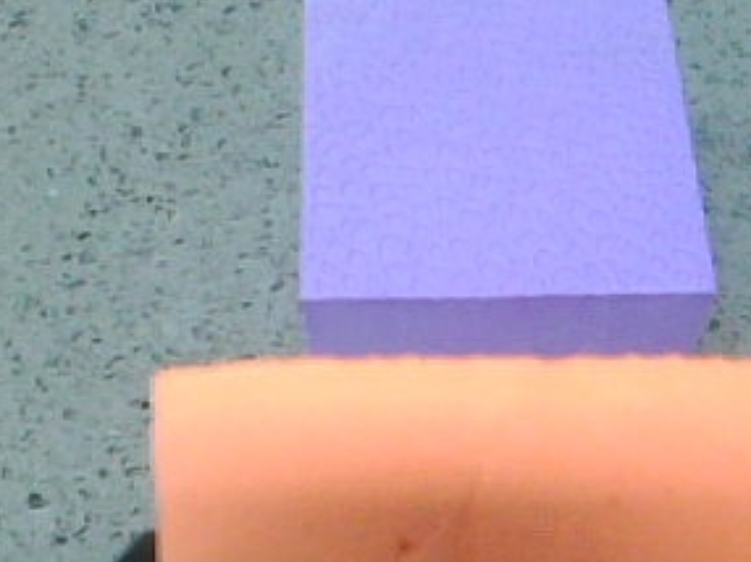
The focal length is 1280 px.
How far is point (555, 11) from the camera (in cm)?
21.2
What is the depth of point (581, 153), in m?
0.197
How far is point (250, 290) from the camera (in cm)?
25.1
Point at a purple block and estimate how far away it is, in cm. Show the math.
Location: (500, 161)
Endpoints: (305, 170), (694, 170)
Size in pixels = 694 - 305 = 389 px
Actual size ~ 5.9 cm
Distance from the camera = focal length * actual size / size in pixels = 1280 * 5.9 / 389 = 19.4 cm
